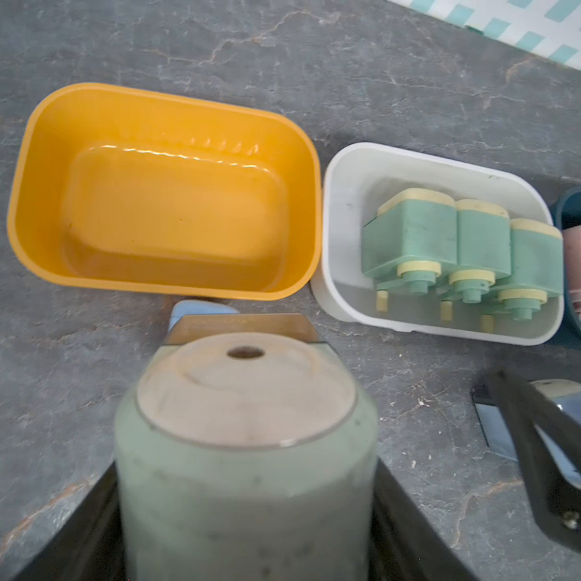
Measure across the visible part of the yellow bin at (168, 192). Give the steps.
Real size ≈ 24.3 cm
Edges: (15, 177), (321, 211)
Size in pixels = √((321 − 15)² + (211 − 177)²) = 308 px
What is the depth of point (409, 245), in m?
0.276
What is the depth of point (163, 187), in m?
0.328
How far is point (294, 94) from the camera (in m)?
0.385
